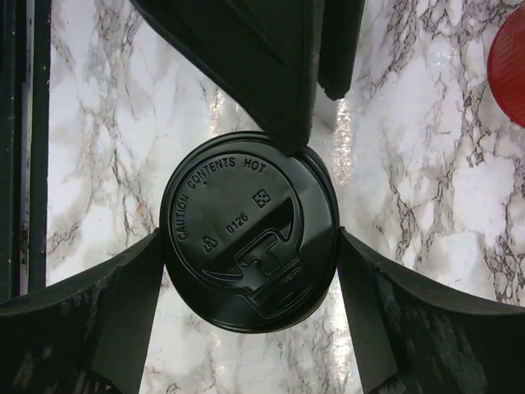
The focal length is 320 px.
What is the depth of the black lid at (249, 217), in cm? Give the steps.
Real size ≈ 8.5 cm
Edges: (249, 132), (249, 332)
Size in the image = 332 - 132 = 200 px
Depth = focal length × real size / size in the image = 320 × 8.5 / 200 = 13.6 cm
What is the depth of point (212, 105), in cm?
26.3
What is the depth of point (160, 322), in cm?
27.2
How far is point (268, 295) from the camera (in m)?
0.133
